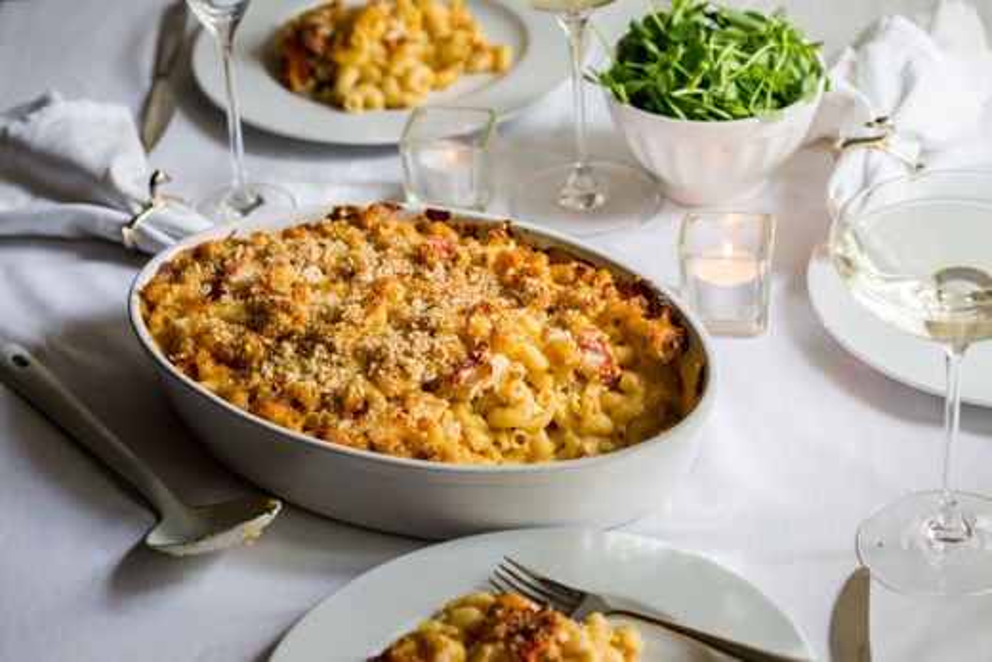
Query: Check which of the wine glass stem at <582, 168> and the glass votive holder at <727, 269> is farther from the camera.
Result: The wine glass stem
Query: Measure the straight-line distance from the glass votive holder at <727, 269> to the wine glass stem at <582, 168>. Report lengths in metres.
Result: Approximately 0.170 m
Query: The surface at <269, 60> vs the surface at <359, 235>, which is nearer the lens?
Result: The surface at <359, 235>
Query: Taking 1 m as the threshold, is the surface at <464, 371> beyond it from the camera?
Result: No
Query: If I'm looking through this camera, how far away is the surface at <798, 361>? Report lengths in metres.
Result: Approximately 0.905 m
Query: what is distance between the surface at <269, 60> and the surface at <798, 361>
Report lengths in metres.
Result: Approximately 0.447 m
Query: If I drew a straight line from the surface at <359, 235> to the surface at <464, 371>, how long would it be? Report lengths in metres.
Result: Approximately 0.130 m
